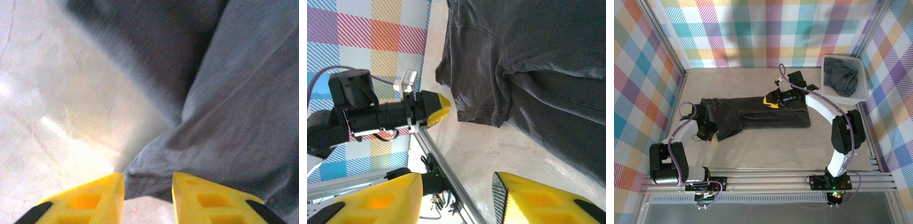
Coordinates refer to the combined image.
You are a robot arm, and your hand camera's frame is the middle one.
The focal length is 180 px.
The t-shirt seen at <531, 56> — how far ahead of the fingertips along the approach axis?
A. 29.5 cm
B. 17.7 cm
B
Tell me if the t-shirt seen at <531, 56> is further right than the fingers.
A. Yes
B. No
A
